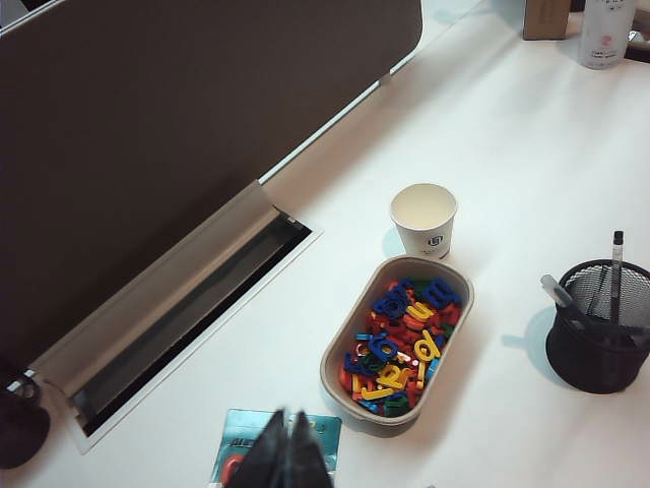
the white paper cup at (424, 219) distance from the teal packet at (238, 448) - 0.322 m
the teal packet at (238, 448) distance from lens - 0.486 m
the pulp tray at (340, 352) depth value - 0.488 m
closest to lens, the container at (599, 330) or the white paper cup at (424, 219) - the container
